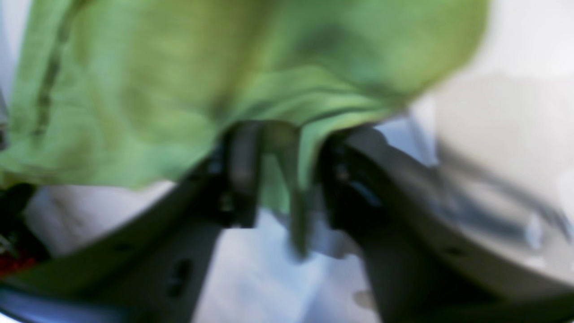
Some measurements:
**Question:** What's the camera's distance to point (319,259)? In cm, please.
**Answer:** 15.0 centimeters.

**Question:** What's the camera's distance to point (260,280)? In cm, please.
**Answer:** 19.1 centimeters.

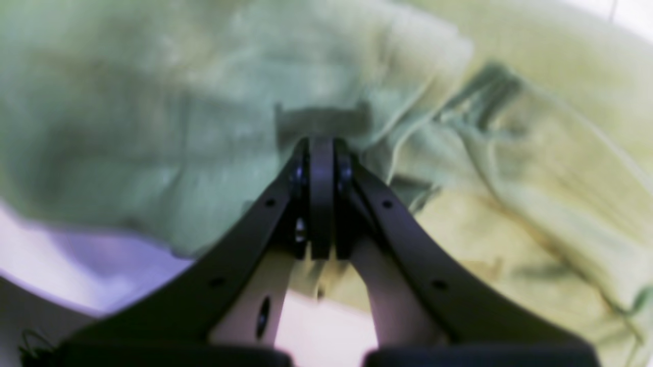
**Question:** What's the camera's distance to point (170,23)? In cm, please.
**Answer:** 11.3 centimeters.

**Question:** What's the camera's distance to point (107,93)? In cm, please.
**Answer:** 11.7 centimeters.

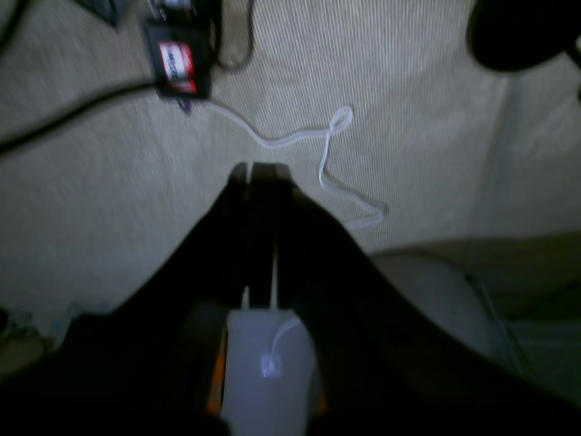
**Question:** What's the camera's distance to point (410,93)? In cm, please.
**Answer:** 73.7 centimeters.

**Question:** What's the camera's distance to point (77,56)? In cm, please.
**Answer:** 65.3 centimeters.

